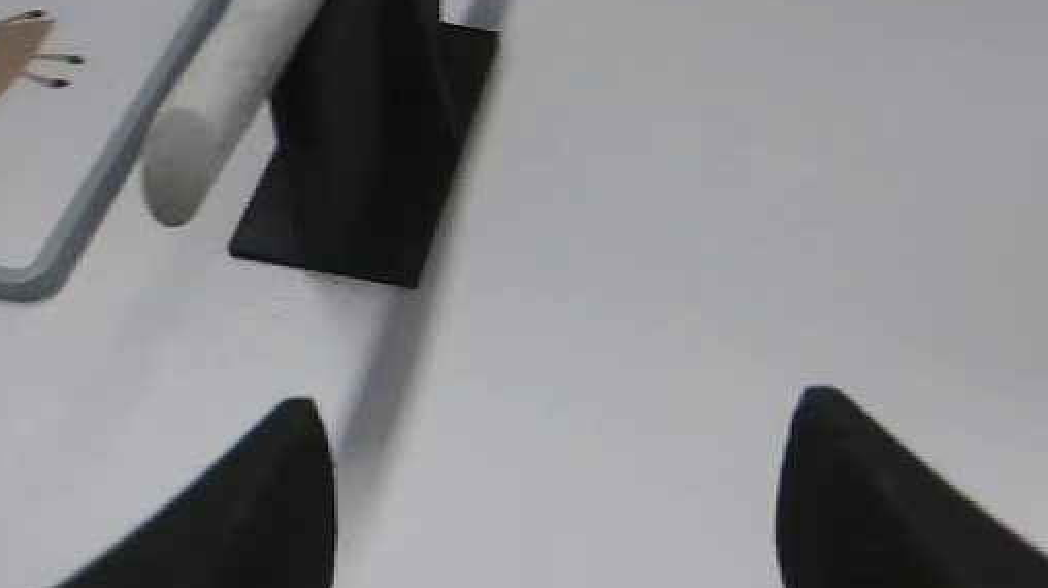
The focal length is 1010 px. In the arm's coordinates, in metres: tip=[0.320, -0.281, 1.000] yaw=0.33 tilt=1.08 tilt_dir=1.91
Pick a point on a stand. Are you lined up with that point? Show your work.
Stand: pixel (364, 95)
Going straight down, the gripper lands: below the image
Error right in the image ≈ -0.072 m
Error up in the image ≈ 0.225 m
Image right, in the arm's axes = (cos(yaw), sin(yaw)) = (cos(0.33), sin(0.33)) = (0.946, 0.324)
Image up, in the arm's axes = (-sin(yaw), cos(yaw)) = (-0.324, 0.946)
Move = error right · image right + error up · image up = -0.072 · (0.946, 0.324) + 0.225 · (-0.324, 0.946) = (-0.141, 0.190) m
Goal = tip + move = (0.320, -0.281) + (-0.141, 0.190) = (0.179, -0.091) m
Length of the move = √((-0.141)² + 0.190²) = 0.237 m
Lined up (within 0.02 m)? 0.237 ≥ 0.02, so no
